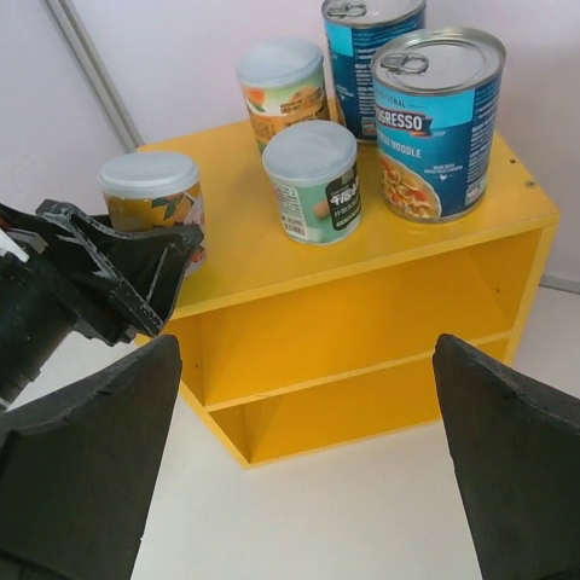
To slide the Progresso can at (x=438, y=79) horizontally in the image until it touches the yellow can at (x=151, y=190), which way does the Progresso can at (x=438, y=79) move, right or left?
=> left
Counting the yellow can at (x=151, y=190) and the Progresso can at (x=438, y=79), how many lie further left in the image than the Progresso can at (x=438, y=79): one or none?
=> one
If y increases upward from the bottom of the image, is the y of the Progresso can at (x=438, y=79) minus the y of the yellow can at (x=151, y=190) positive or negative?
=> positive
